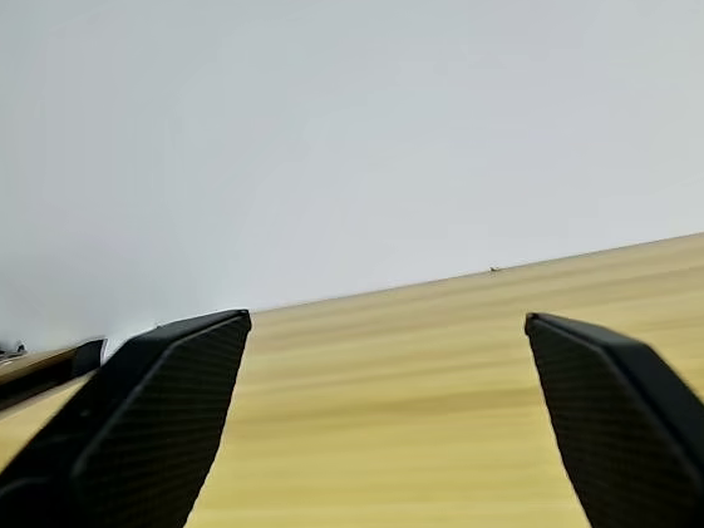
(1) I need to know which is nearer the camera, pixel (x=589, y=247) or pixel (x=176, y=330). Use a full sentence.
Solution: Between pixel (x=589, y=247) and pixel (x=176, y=330), the one that comes first in depth is pixel (x=176, y=330).
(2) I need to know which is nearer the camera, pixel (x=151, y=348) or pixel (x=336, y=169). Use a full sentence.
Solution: Between pixel (x=151, y=348) and pixel (x=336, y=169), the one that comes first in depth is pixel (x=151, y=348).
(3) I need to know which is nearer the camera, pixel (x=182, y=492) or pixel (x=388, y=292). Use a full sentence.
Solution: Between pixel (x=182, y=492) and pixel (x=388, y=292), the one that comes first in depth is pixel (x=182, y=492).
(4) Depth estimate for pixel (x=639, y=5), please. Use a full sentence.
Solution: The image puts pixel (x=639, y=5) at a depth of 0.571 metres.
